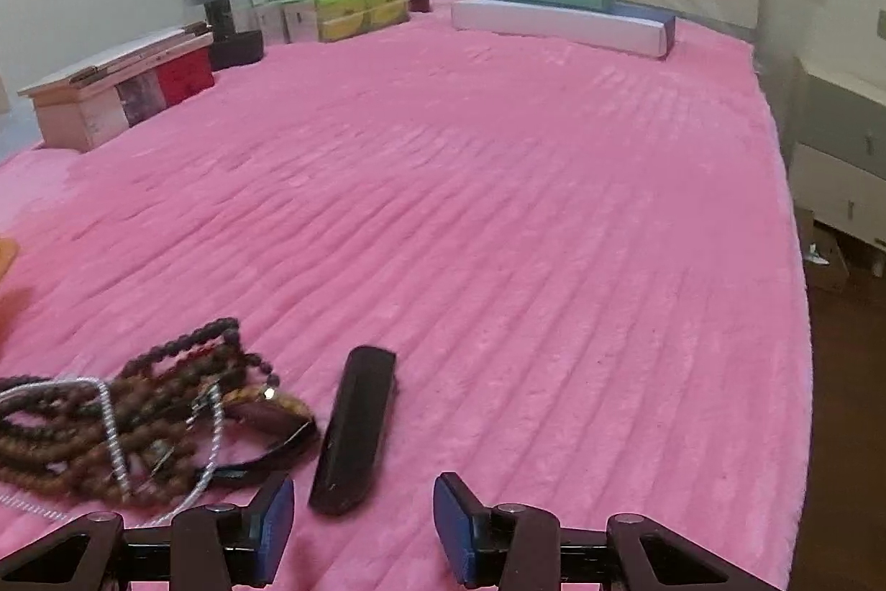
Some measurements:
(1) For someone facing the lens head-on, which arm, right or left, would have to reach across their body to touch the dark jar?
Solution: left
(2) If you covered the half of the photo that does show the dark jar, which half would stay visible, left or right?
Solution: right
